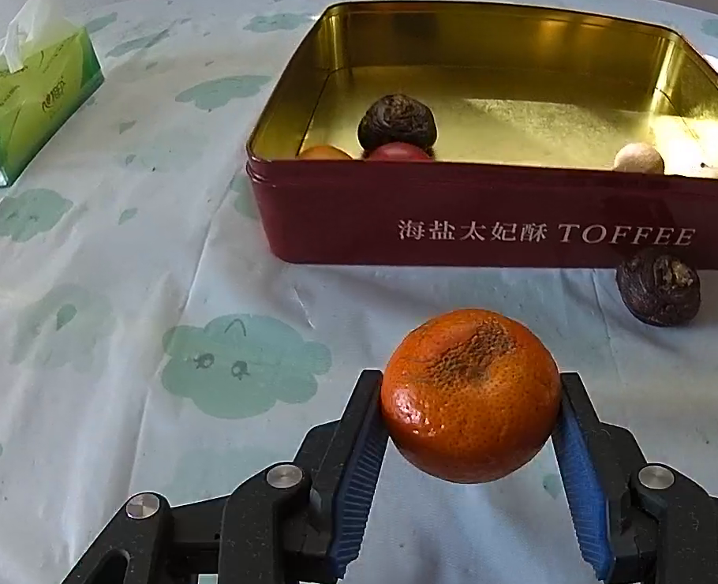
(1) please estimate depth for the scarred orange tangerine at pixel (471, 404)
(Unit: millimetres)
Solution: It's roughly 96 millimetres from the lens.
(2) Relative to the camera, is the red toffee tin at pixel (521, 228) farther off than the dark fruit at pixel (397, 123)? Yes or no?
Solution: no
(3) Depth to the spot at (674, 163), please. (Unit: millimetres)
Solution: That's 222 millimetres.
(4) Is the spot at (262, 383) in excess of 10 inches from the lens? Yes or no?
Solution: no
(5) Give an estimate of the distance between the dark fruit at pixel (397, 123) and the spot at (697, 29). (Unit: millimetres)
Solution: approx 395 millimetres
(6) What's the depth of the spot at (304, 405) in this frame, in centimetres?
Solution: I'd estimate 16.2 centimetres.
